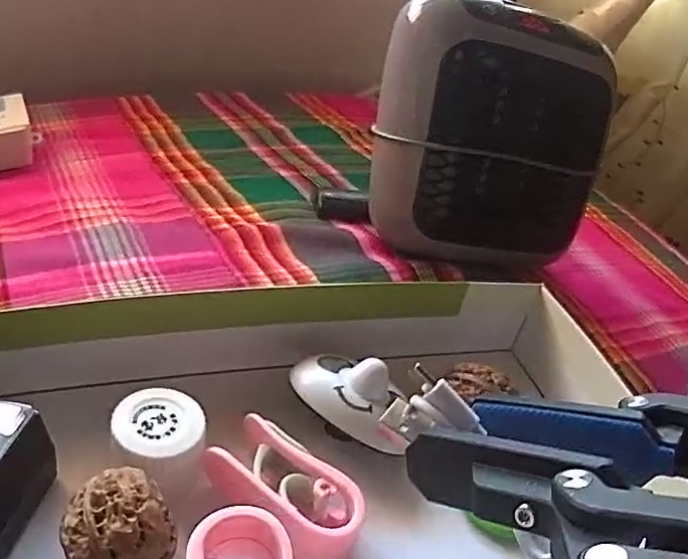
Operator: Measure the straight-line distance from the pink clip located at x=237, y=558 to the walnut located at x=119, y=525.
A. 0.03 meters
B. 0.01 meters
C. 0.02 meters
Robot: A
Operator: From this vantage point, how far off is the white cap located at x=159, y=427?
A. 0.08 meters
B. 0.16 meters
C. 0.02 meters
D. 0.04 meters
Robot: B
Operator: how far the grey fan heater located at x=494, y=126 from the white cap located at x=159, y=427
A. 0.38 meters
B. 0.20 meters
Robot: B
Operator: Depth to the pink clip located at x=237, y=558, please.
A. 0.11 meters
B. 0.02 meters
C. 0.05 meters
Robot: A
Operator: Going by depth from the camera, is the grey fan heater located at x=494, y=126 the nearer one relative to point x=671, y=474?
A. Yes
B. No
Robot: B
